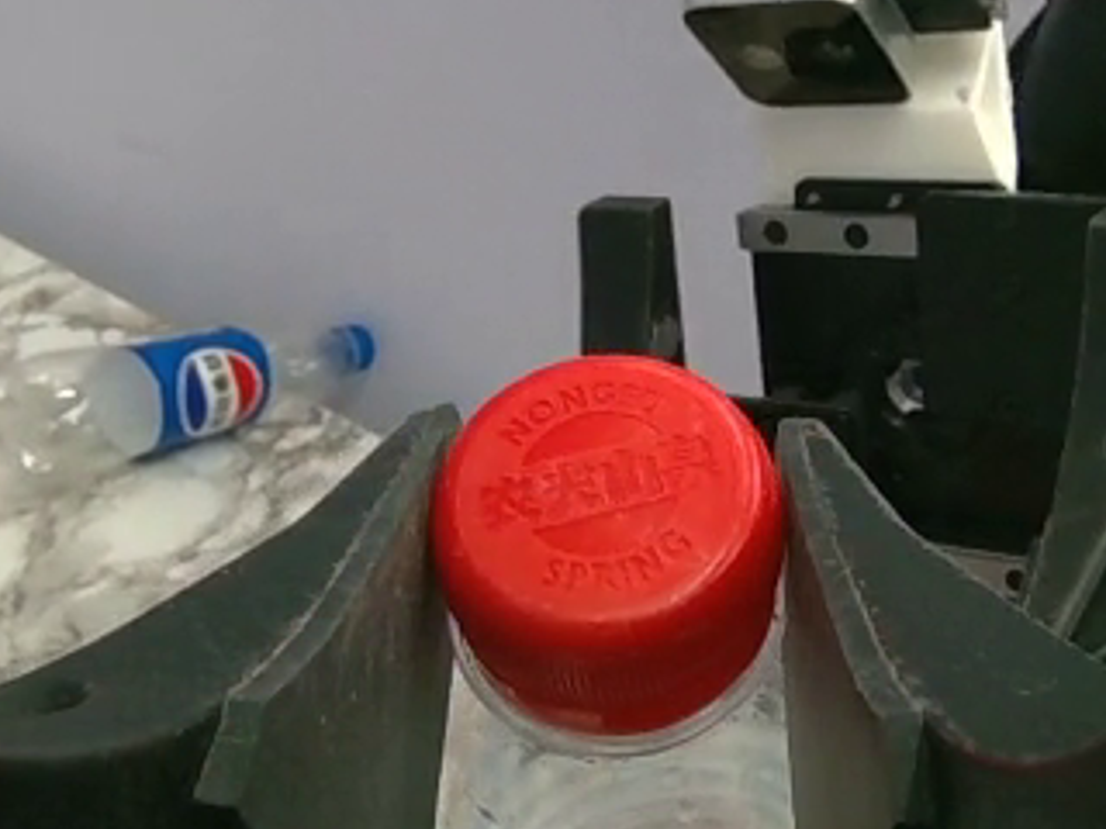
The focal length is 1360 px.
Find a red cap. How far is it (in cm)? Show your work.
Location: (610, 509)
Edges: (608, 357), (608, 734)
Apparent size = 734 - 357 = 377 px
True size: about 3.4 cm
Depth = focal length * true size / apparent size = 1360 * 3.4 / 377 = 12.3 cm
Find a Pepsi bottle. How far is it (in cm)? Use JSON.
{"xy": [184, 392], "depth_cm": 69.4}
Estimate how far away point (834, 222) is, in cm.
29.8
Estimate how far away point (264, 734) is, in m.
0.071
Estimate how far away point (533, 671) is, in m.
0.114
